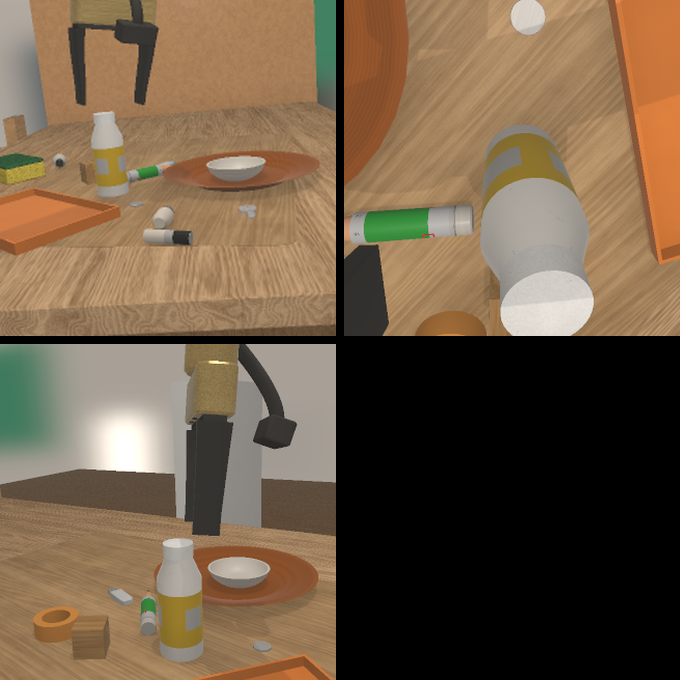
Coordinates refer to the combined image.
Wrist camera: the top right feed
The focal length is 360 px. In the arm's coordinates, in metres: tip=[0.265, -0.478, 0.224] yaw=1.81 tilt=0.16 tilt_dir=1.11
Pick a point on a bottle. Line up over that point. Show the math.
Bottle: at (535, 235)
Spot straight below the gripper: (515, 124)
Offset right in the picture ≈ 0.001 m
Offset up in the picture ≈ -0.008 m
Picture right, in the arm's axes = (cos(yaw), sin(yaw)) = (cos(1.81), sin(1.81)) = (-0.237, 0.972)
Picture up, in the arm's axes = (-sin(yaw), cos(yaw)) = (-0.972, -0.237)
Move = offset right · picture right + offset up · picture up = 0.001 · (-0.237, 0.972) + (-0.008) · (-0.972, -0.237) = (0.008, 0.003) m
Target = tip + move = (0.265, -0.478) + (0.008, 0.003) = (0.273, -0.475) m
Length of the move = √(0.008² + 0.003²) = 0.009 m
Already lined up (within 0.02 m)? 0.009 < 0.02, so yes
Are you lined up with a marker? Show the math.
Marker: at (395, 225)
Spot straight below the gripper: (515, 124)
Offset right in the picture ≈ -0.071 m
Offset up in the picture ≈ -0.053 m
Picture right, in the arm's axes = (cos(yaw), sin(yaw)) = (cos(1.81), sin(1.81)) = (-0.237, 0.972)
Picture up, in the arm's axes = (-sin(yaw), cos(yaw)) = (-0.972, -0.237)
Move = offset right · picture right + offset up · picture up = -0.071 · (-0.237, 0.972) + (-0.053) · (-0.972, -0.237) = (0.068, -0.056) m
Target = tip + move = (0.265, -0.478) + (0.068, -0.056) = (0.333, -0.534) m
Length of the move = √(0.068² + (-0.056)²) = 0.088 m
Lined up (within 0.02 m)? 0.088 ≥ 0.02, so no
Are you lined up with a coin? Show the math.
Coin: at (527, 17)
Spot straight below the gripper: (515, 124)
Offset right in the picture ≈ 0.007 m
Offset up in the picture ≈ 0.060 m
Picture right, in the arm's axes = (cos(yaw), sin(yaw)) = (cos(1.81), sin(1.81)) = (-0.237, 0.972)
Picture up, in the arm's axes = (-sin(yaw), cos(yaw)) = (-0.972, -0.237)
Move = offset right · picture right + offset up · picture up = 0.007 · (-0.237, 0.972) + 0.060 · (-0.972, -0.237) = (-0.060, -0.007) m
Target = tip + move = (0.265, -0.478) + (-0.060, -0.007) = (0.205, -0.485) m
Length of the move = √((-0.060)² + (-0.007)²) = 0.060 m
Lined up (within 0.02 m)? 0.060 ≥ 0.02, so no
